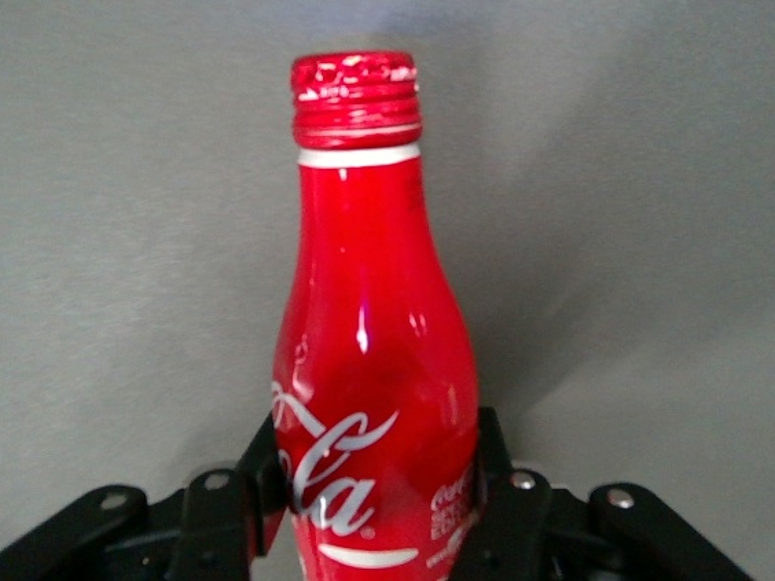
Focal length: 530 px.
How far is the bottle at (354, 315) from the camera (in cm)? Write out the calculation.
Actual size ≈ 3.8 cm
Opposite edges: (285, 315), (459, 315)
Apparent size = 459 − 285 = 174 px
Depth = focal length × actual size / apparent size = 530 × 3.8 / 174 = 11.6 cm
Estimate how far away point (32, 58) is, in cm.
14.0
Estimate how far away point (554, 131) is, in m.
0.146
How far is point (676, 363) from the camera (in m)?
0.165
